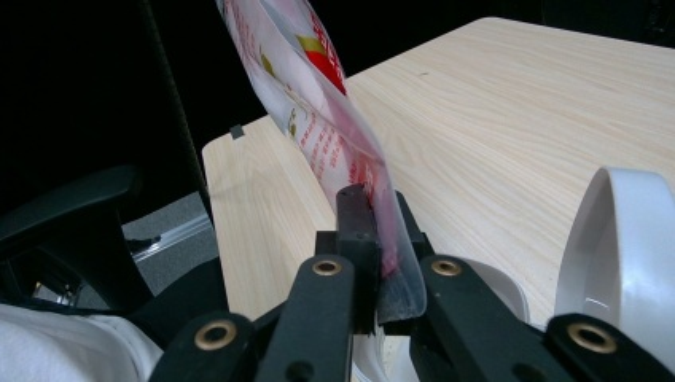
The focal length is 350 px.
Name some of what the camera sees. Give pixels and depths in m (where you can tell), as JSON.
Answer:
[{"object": "pouch", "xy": [314, 102]}, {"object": "white lid", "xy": [624, 239], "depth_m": 0.077}]

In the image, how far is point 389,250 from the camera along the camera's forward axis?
3.12 inches

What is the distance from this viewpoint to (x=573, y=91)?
16.24 inches

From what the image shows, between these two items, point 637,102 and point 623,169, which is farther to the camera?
point 637,102

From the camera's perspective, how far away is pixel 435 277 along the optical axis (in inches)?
2.76

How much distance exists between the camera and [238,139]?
1.872 ft

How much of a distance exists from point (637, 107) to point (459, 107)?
18.3cm

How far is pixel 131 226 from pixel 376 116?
1.434 m

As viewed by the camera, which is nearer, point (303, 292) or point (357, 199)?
point (303, 292)

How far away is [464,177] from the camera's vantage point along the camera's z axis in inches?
14.15

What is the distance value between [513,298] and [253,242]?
0.284 m

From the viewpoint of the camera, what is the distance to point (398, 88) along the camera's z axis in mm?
544

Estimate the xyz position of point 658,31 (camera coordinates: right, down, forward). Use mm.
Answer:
(1177, -585, 1264)

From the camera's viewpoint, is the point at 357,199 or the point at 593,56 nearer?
the point at 357,199

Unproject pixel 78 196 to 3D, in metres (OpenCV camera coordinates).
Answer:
(-0.324, 0.007, 0.431)

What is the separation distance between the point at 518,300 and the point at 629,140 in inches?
11.52

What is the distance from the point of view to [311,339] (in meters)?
0.053

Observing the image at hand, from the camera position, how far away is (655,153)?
1.024 ft
